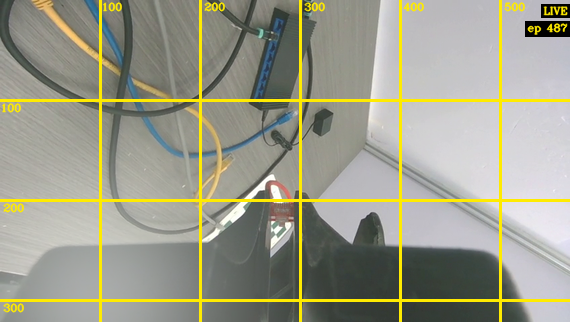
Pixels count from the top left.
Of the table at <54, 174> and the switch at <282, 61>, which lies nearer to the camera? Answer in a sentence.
Of the table at <54, 174> and the switch at <282, 61>, nearest the camera position is the table.

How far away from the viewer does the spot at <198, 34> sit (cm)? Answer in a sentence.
The range from the camera to the spot at <198, 34> is 32.5 centimetres.

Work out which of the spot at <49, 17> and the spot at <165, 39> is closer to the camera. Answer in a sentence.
Of the spot at <49, 17> and the spot at <165, 39>, the camera is closer to the spot at <49, 17>.

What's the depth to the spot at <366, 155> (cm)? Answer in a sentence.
The spot at <366, 155> has a depth from the camera of 103.8 centimetres.

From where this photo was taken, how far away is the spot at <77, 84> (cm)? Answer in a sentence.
The spot at <77, 84> appears at a camera distance of 26.2 centimetres.

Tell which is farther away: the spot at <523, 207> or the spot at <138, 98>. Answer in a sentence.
Between the spot at <523, 207> and the spot at <138, 98>, the one lying at greater depth is the spot at <523, 207>.

